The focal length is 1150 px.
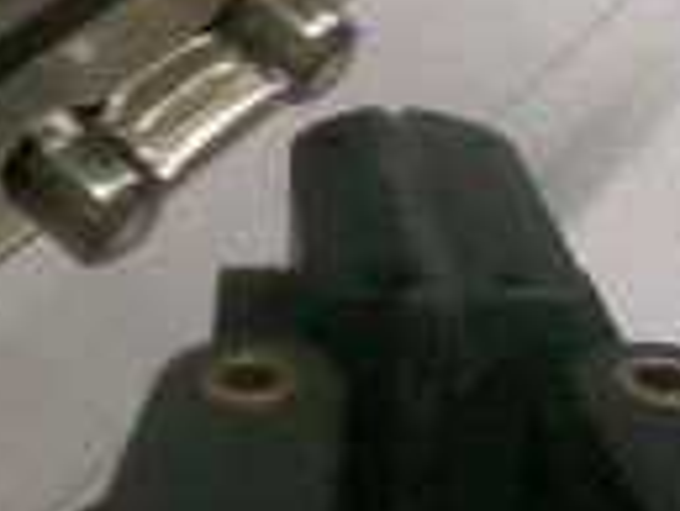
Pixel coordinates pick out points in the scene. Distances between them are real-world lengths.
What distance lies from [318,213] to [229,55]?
0.017 metres

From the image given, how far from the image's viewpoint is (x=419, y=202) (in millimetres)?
104

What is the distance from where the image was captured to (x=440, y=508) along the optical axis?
9.1cm

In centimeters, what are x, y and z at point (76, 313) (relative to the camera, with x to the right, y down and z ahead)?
(-4.1, 0.9, 17.7)

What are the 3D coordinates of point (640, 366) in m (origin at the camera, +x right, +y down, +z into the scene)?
(0.022, 0.008, 0.083)

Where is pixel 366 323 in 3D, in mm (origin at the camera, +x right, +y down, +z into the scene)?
(2, 5, 89)

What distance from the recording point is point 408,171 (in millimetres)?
110

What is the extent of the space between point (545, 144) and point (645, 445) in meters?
0.137

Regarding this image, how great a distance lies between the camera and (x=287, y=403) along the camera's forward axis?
0.258ft

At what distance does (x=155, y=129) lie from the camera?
0.322ft

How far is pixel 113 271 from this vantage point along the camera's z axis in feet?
0.597

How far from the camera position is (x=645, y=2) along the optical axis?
22.8cm

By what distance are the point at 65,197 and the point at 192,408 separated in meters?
0.025

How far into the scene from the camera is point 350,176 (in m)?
0.108

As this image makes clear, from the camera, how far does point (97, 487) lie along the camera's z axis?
0.538 feet
